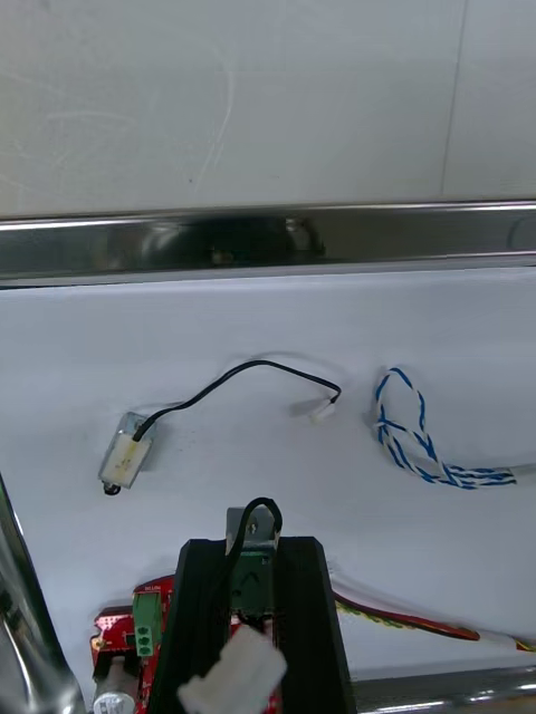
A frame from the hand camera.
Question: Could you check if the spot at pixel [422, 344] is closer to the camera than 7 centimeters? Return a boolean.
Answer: false

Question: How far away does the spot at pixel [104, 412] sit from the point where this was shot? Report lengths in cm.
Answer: About 13.6 centimeters.

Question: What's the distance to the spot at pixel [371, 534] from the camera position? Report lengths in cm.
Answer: 17.0 centimeters or so.

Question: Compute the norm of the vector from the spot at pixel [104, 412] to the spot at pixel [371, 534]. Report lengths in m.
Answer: Straight line: 0.111 meters.

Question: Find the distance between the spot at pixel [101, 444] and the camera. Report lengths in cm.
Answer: 14.1 centimeters.

